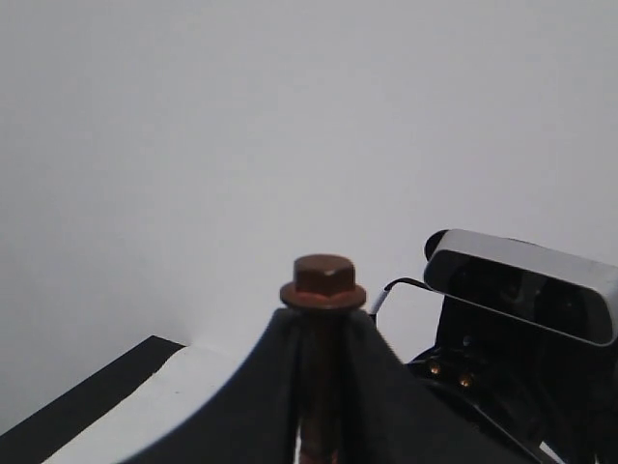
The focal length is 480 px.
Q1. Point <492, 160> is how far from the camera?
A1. Close to 53.2 centimeters.

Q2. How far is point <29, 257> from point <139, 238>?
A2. Close to 23.5 centimeters.

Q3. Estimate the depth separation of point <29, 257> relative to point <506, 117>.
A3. It's 29.9 centimeters farther away.

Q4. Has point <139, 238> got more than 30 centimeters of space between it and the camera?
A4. yes

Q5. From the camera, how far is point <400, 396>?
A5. Depth: 7.8 centimeters.

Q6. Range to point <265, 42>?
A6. Close to 57.7 centimeters.

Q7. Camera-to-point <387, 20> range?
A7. I'd estimate 52.6 centimeters.

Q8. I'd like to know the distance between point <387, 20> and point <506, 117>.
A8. Straight line: 16.6 centimeters.

